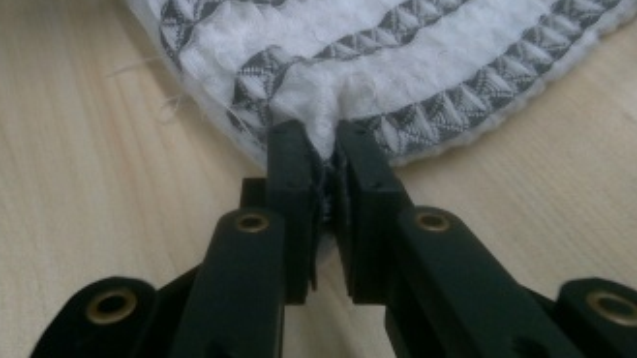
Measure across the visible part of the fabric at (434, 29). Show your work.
True size ≈ 15.7 cm
Opposite edges: (148, 29), (608, 29)
Size in pixels = 608 - 148 = 460 px
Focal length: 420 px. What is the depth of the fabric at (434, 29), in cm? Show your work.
Distance from the camera = focal length · true size / size in pixels = 420 · 15.7 / 460 = 14.3 cm
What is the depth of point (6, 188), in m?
0.122
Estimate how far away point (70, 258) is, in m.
0.112
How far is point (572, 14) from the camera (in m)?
0.146
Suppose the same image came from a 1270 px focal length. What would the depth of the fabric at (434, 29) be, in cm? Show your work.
Distance from the camera = focal length · true size / size in pixels = 1270 · 15.7 / 460 = 43.3 cm
